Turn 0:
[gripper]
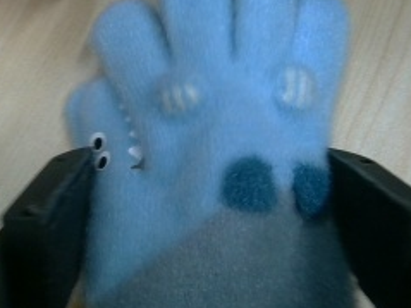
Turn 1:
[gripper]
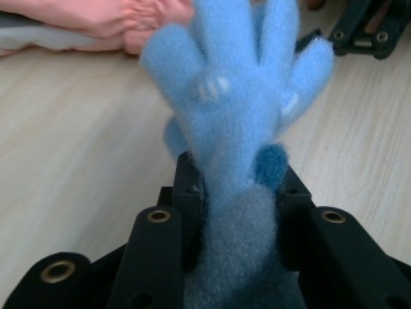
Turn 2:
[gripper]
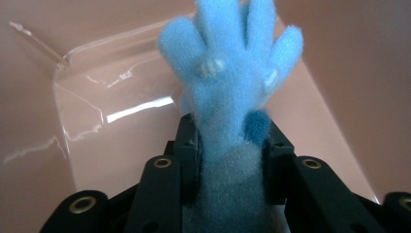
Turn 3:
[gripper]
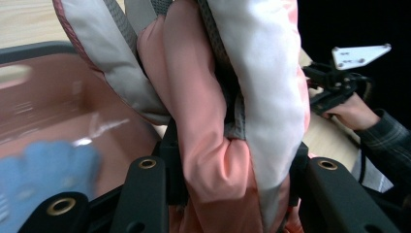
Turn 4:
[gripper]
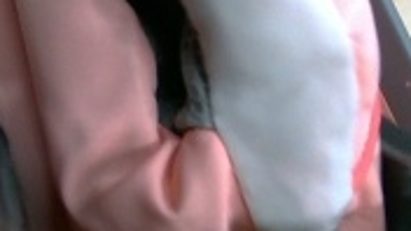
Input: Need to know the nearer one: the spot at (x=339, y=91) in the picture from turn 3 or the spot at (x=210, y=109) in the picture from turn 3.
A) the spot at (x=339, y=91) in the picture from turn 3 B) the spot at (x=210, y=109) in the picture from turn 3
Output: B) the spot at (x=210, y=109) in the picture from turn 3
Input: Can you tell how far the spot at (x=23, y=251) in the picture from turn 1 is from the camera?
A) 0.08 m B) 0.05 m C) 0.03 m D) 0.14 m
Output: D) 0.14 m
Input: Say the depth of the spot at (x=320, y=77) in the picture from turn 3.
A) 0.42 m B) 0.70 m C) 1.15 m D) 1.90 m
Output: A) 0.42 m
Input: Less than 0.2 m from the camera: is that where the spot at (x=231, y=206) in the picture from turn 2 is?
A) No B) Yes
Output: B) Yes
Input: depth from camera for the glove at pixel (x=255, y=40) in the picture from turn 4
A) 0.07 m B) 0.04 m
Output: A) 0.07 m
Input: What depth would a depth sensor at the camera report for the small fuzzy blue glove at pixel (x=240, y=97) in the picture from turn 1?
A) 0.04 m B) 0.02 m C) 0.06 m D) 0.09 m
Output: D) 0.09 m
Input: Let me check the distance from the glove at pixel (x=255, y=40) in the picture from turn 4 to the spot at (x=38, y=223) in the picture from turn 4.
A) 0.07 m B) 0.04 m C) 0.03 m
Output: B) 0.04 m
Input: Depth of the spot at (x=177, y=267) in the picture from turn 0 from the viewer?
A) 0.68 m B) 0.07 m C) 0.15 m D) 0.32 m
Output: B) 0.07 m
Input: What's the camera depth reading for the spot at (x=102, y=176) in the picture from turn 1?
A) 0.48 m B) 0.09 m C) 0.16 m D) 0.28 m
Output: C) 0.16 m
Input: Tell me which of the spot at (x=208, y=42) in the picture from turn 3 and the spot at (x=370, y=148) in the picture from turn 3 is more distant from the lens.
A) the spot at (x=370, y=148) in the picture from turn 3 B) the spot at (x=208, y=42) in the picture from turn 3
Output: A) the spot at (x=370, y=148) in the picture from turn 3
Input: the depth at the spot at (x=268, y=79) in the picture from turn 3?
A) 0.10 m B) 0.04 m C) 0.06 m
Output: C) 0.06 m
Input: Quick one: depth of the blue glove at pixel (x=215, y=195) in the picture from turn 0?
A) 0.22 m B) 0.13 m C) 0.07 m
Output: C) 0.07 m
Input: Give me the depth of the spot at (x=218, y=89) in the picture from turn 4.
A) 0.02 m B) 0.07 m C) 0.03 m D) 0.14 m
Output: B) 0.07 m
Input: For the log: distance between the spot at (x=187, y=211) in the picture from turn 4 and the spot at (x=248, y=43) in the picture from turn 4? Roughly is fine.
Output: 0.02 m
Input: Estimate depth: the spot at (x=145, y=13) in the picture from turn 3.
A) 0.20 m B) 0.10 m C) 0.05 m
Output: B) 0.10 m
